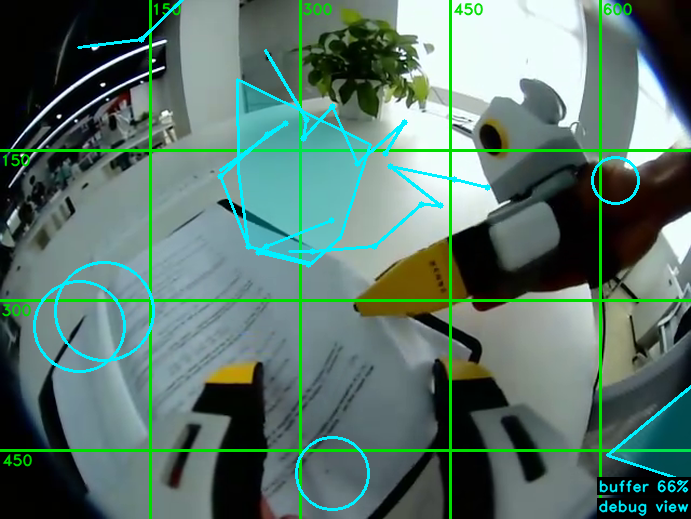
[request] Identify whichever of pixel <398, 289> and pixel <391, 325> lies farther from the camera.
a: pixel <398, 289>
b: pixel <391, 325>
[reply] b: pixel <391, 325>
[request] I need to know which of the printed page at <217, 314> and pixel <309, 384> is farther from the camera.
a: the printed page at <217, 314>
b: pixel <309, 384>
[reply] a: the printed page at <217, 314>
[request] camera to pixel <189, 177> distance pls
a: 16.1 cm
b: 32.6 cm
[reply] b: 32.6 cm
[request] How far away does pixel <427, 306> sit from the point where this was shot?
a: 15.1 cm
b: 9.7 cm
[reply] b: 9.7 cm
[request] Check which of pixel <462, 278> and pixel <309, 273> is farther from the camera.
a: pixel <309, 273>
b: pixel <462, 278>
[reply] a: pixel <309, 273>
